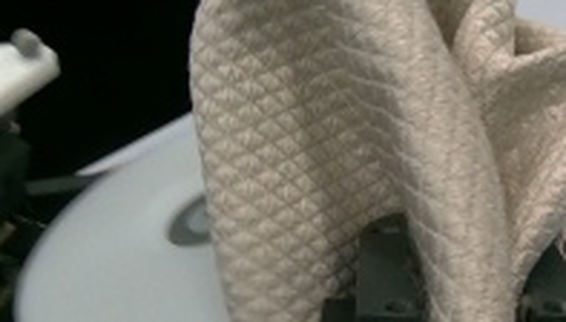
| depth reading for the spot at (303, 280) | 0.109 m |
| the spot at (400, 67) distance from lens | 0.088 m |
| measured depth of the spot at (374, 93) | 0.091 m |
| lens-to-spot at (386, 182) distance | 0.100 m |
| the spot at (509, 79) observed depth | 0.092 m |
